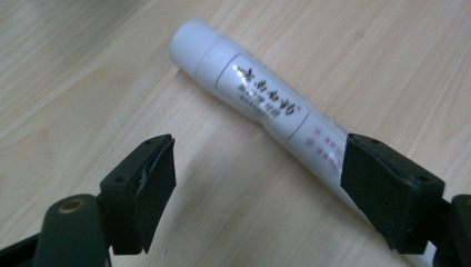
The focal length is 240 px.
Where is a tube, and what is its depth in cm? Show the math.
Pixel: (210, 58)
Edges: (266, 129), (296, 93)
Span in pixels = sqrt((296 - 266)^2 + (129 - 93)^2) = 47 px
Real span: about 2.3 cm
Depth = focal length * real span / span in pixels = 240 * 2.3 / 47 = 11.7 cm
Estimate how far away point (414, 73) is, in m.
0.156
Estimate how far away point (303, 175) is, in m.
0.138
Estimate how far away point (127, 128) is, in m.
0.136
